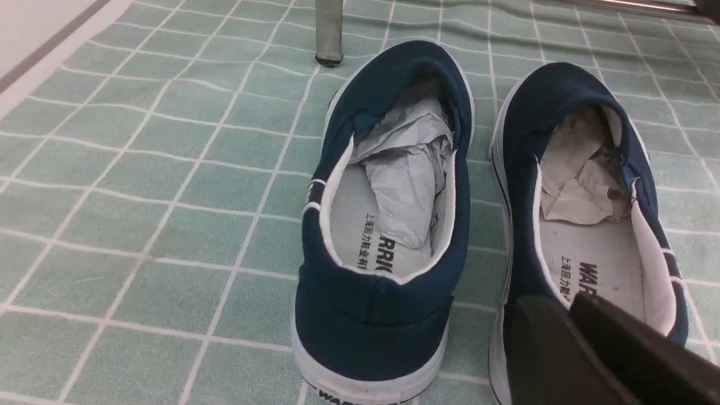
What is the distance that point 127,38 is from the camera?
1.431 feet

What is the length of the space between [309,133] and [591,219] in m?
0.189

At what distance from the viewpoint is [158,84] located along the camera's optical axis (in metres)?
0.389

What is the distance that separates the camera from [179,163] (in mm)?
327

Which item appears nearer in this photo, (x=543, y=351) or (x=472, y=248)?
(x=543, y=351)

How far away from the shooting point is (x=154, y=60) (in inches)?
16.33

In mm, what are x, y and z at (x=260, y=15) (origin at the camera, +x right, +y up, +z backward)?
(-93, 175, -484)

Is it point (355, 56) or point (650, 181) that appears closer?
point (650, 181)

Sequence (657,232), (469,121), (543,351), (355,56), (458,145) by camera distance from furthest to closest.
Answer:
(355,56) → (469,121) → (458,145) → (657,232) → (543,351)

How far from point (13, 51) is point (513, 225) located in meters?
0.411

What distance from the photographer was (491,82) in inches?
16.73

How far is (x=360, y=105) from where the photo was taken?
28.4cm

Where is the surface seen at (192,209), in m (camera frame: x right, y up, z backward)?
(-0.098, -0.004, -0.300)

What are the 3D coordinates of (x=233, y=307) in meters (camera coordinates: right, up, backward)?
(-0.063, -0.052, -0.254)

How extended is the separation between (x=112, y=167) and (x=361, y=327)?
0.710ft

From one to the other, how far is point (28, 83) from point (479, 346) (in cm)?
36.4

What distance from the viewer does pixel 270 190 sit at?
0.315 m

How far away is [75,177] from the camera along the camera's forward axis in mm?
312

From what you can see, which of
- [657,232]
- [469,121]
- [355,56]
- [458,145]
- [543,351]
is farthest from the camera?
[355,56]

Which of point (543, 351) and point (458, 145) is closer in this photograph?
point (543, 351)

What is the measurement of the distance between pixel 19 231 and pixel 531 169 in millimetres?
269

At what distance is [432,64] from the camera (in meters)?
0.237

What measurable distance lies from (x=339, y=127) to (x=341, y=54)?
0.546 feet
